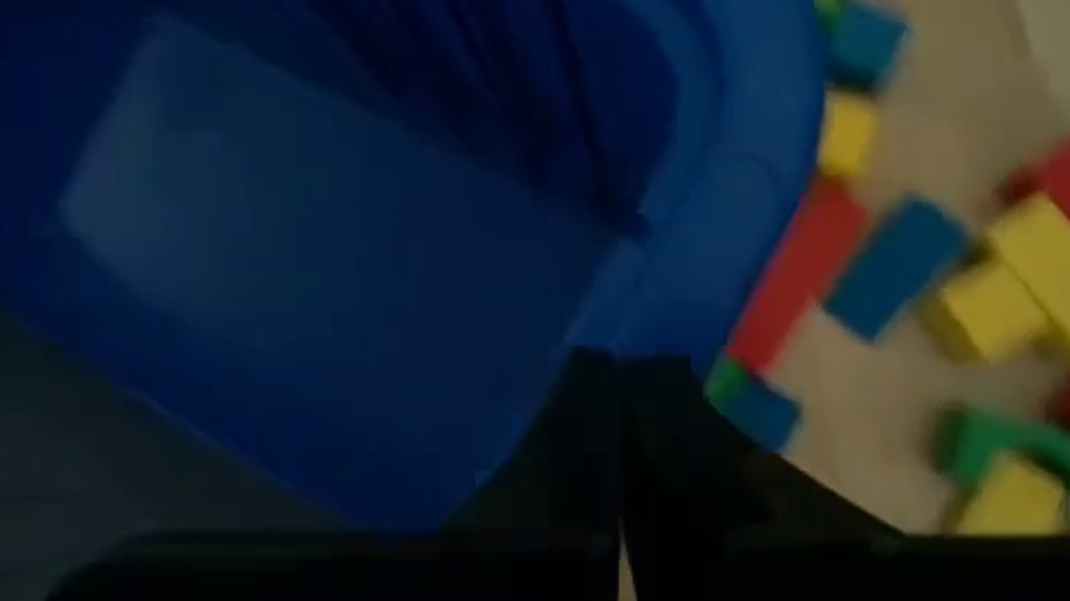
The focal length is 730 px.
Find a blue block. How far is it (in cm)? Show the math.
Pixel: (918, 243)
Edge pixels: (837, 318), (946, 215)
Apparent size = sqrt((946 - 837)^2 + (318 - 215)^2) = 150 px
Real size ≈ 6.7 cm
Depth = focal length * real size / apparent size = 730 * 6.7 / 150 = 32.6 cm
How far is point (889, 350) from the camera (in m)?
0.332
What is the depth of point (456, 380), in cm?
29.3
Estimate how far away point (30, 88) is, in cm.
32.8
